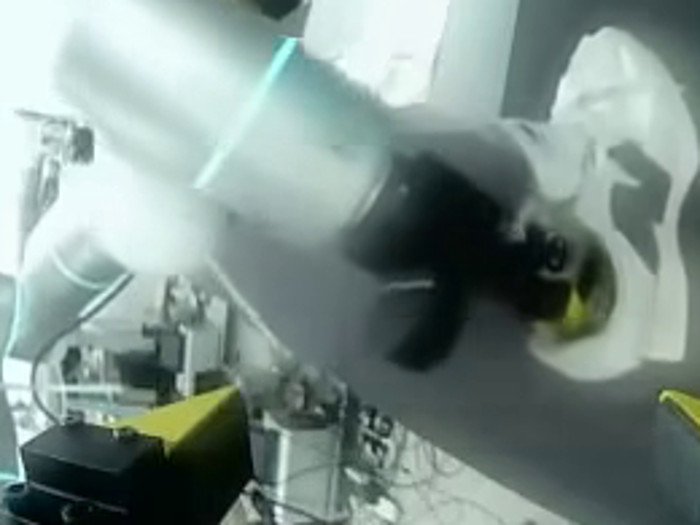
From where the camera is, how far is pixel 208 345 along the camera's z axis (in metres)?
3.442

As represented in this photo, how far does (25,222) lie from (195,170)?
1587 millimetres

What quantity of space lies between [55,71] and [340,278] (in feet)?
2.091

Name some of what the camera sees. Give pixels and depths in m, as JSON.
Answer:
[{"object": "shoe", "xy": [639, 219], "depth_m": 0.381}]

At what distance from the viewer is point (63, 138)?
1.615 meters

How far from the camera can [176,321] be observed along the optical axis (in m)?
3.796

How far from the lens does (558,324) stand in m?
0.385

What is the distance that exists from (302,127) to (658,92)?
0.280m

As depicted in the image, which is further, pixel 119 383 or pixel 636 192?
pixel 119 383

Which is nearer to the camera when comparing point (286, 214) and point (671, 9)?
point (286, 214)

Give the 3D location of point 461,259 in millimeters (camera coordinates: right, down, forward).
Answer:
(65, -1, 331)

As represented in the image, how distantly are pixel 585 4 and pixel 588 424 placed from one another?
0.405 m

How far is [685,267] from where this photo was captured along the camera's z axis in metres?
0.386

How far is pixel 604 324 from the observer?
0.379 m

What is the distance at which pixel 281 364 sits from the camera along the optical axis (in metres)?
2.727

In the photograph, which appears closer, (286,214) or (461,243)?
(286,214)

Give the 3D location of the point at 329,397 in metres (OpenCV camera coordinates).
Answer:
(-0.091, 0.533, 2.222)

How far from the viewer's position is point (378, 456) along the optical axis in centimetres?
208.8
